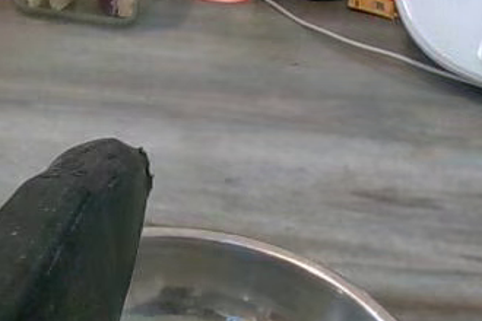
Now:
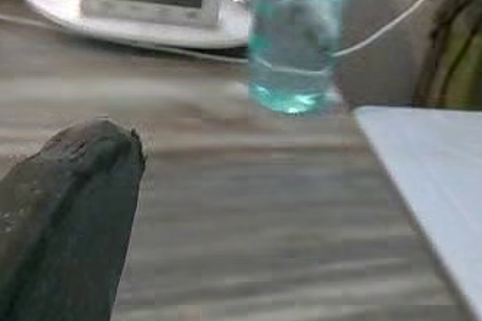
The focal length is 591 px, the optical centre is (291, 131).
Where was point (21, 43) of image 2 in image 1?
[395, 87]
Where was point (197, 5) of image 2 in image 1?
out of view
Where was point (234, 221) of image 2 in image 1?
out of view
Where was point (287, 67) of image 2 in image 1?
out of view
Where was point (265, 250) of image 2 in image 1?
out of view
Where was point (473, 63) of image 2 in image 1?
out of view
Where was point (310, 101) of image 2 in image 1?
out of view
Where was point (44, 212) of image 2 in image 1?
on the gripper
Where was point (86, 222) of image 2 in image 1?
on the gripper
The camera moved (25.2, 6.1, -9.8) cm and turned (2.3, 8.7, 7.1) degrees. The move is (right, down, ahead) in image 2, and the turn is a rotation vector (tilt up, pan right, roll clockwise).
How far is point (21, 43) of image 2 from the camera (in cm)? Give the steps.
Same point in image 1: (395, 87)
Lens distortion: small
Without the rotation = (395, 87) rotated by (-2.3, -8.7, -7.1) degrees = (300, 104)
Shift in x = 300 − 21 = 279 px
Pixels from centre = 300 − 291 = 9 px
Depth = (focal length × move right − pixels from centre × move ahead) / shift = (591 × 25.2 − 9 × (-9.8)) / 279 = (14893.2 − (-88.2)) / 279 = 14981.4 / 279 = 53.7 cm
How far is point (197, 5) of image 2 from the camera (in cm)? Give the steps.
Same point in image 1: out of view, so can't triangulate
Estimated depth ≈ 53.5 cm
